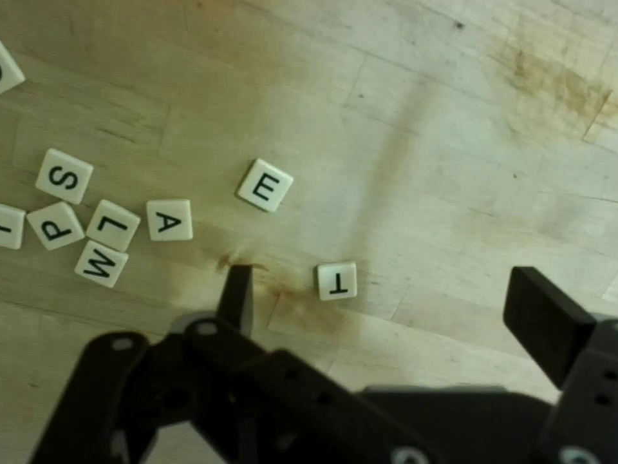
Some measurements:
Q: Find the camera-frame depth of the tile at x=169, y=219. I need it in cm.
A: 20.9 cm
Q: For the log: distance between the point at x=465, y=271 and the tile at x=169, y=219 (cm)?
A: 14.7 cm
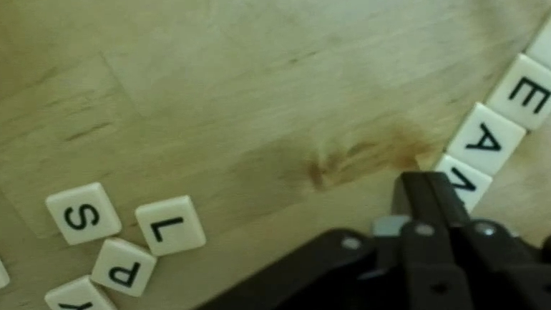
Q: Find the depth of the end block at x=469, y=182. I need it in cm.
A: 16.7 cm
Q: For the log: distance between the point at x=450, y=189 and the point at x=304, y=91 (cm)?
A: 5.3 cm
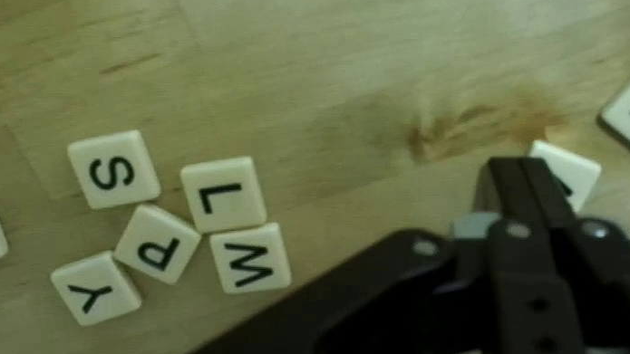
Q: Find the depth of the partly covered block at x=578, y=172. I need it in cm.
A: 16.5 cm
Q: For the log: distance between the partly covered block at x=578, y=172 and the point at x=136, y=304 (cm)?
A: 12.7 cm
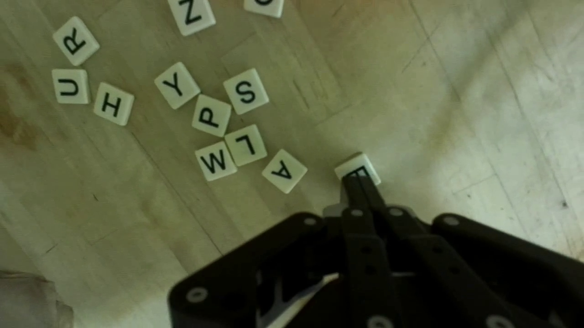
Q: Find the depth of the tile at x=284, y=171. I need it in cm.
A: 18.4 cm
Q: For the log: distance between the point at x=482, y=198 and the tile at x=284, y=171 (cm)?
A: 10.6 cm
